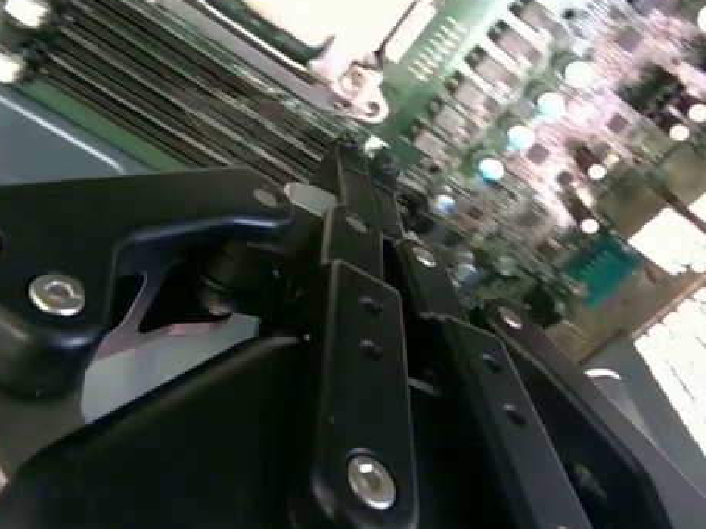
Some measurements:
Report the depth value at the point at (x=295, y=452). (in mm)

Looks like 69 millimetres.

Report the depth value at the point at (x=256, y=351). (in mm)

Looks like 84 millimetres.

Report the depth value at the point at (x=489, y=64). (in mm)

Looks like 194 millimetres.

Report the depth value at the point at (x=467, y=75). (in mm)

Looks like 202 millimetres.

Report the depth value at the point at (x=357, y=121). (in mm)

Looks like 209 millimetres.

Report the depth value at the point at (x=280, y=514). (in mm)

Looks like 64 millimetres.

